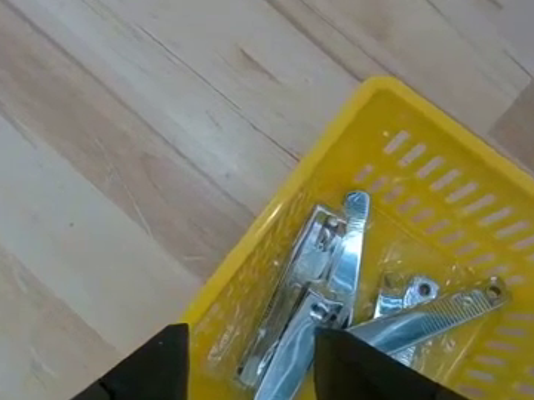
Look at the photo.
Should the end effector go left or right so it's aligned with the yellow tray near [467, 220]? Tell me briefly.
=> Confirmed: right.
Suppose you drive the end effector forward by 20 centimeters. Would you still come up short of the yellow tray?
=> No.
